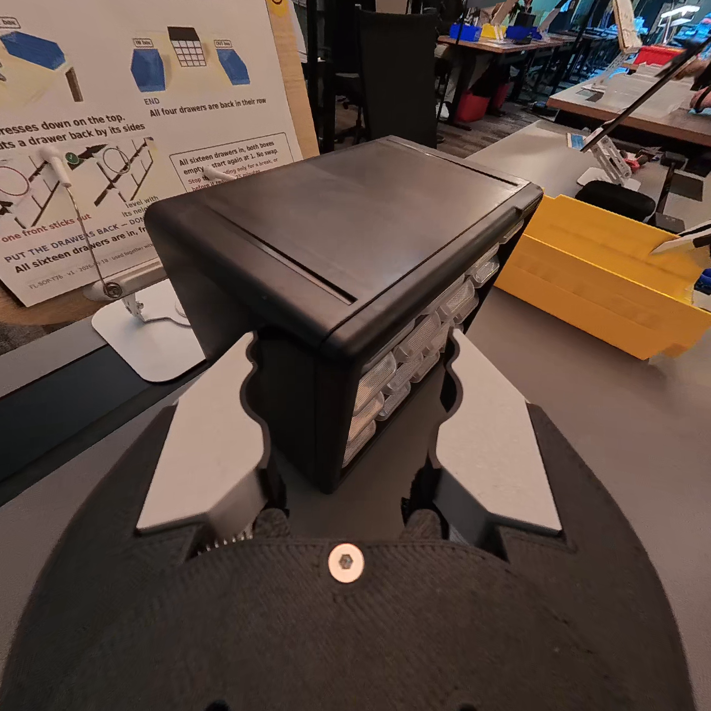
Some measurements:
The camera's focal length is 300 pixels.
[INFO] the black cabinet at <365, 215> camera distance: 18.8 cm.
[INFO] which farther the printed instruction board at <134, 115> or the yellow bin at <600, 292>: The yellow bin.
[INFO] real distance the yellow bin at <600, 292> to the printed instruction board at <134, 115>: 55.1 cm.
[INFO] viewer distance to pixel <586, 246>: 55.8 cm.
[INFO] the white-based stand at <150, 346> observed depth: 36.6 cm.
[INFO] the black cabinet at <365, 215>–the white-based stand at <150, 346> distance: 32.3 cm.
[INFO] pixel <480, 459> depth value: 7.2 cm.
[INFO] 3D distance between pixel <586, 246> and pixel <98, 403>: 78.7 cm.
